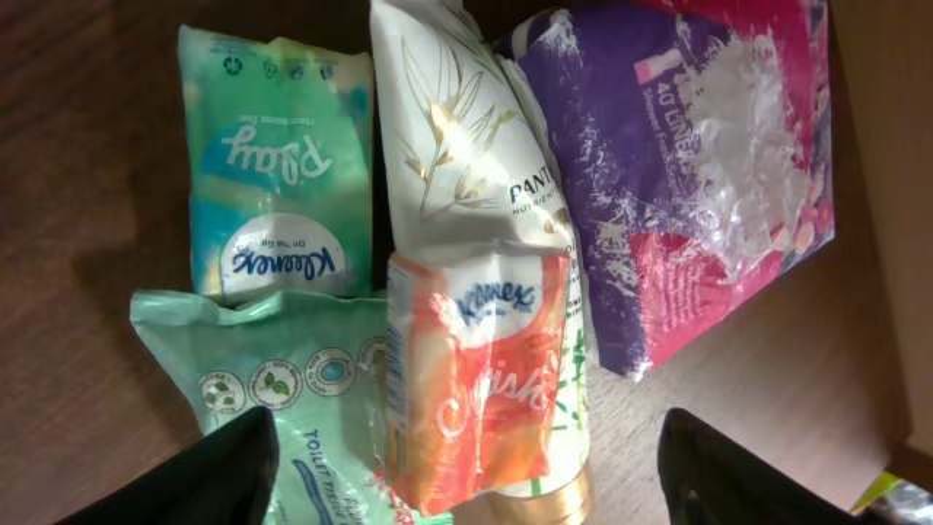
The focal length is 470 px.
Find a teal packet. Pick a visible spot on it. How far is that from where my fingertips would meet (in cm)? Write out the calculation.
Where the fingertips would meet: at (461, 434), depth ~ 9.5 cm
Teal packet: at (277, 94), depth ~ 13.1 cm
Forward = object depth - fingertip depth = 13.1 - 9.5 = 3.6 cm
Right of the fingertips ~ -5.1 cm
Down from the fingertips ~ -8.1 cm
Total distance = sqrt(forward**2 + right**2 + down**2) = sqrt(3.6**2 + (-5.1)**2 + (-8.1)**2) = 10.2 cm
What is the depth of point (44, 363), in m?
0.146
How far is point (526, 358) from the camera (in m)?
0.142
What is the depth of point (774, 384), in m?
0.312
